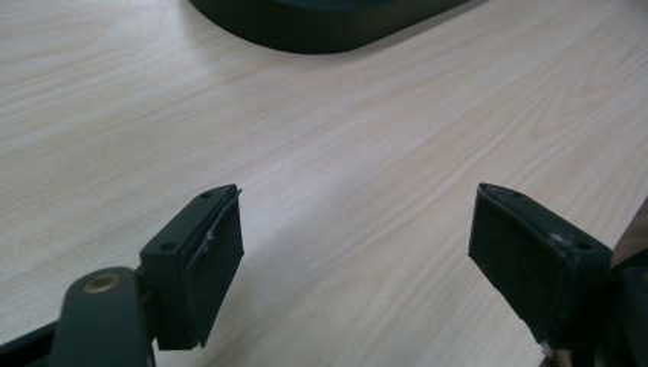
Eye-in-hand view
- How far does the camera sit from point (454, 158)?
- The depth of point (454, 158) is 18.3 cm.
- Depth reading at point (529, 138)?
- The camera is separated from point (529, 138) by 20.6 cm.
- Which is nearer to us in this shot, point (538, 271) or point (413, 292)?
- When point (538, 271) and point (413, 292) are compared by distance to the camera, the closer is point (538, 271).
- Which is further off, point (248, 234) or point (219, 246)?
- Given point (248, 234) and point (219, 246), the farther one from the lens is point (248, 234).
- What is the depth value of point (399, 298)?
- The camera sees point (399, 298) at a depth of 14.0 cm.
